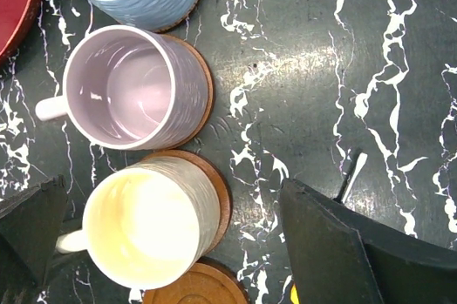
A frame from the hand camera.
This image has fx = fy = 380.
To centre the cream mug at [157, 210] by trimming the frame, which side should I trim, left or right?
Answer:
right
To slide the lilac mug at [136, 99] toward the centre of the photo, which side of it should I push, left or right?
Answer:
left
